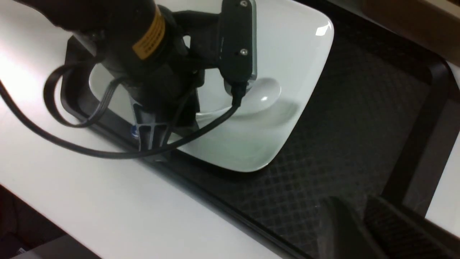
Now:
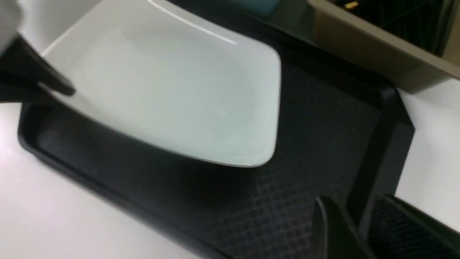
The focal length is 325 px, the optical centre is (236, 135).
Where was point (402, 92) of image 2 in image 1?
[455, 69]
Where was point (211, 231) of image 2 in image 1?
[245, 201]
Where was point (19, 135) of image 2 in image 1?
[62, 97]
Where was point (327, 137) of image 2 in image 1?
[370, 113]
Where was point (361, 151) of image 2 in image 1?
[405, 130]
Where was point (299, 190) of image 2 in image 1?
[337, 166]
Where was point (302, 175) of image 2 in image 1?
[341, 151]
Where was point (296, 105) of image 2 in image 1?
[338, 79]
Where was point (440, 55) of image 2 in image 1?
out of view
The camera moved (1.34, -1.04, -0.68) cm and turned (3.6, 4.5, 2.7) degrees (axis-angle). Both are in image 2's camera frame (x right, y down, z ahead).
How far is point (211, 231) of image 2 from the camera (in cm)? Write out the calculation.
Match in image 1: (245, 201)
Lens distortion: small
Corrected for the turn = (245, 201) rotated by (-3.6, -4.5, -2.7) degrees = (223, 223)
Shift in x = 223 - 211 = 12 px
Pixels from centre = 223 - 236 = -13 px
Depth = (focal length · move right - pixels from centre · move ahead) / shift = (325 · 1.34 - (-13) · (-0.68)) / 12 = (435.5 - 8.84) / 12 = 426.66 / 12 = 35.6 cm
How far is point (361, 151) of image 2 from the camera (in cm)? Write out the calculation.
Match in image 1: (405, 130)
Lens distortion: small
Corrected for the turn = (405, 130) rotated by (-3.6, -4.5, -2.7) degrees = (374, 143)
Shift in x = 374 - 361 = 13 px
Pixels from centre = 374 - 236 = 138 px
Depth = (focal length · move right - pixels from centre · move ahead) / shift = (325 · 1.34 - 138 · (-0.68)) / 13 = (435.5 - (-93.84)) / 13 = 529.34 / 13 = 40.7 cm
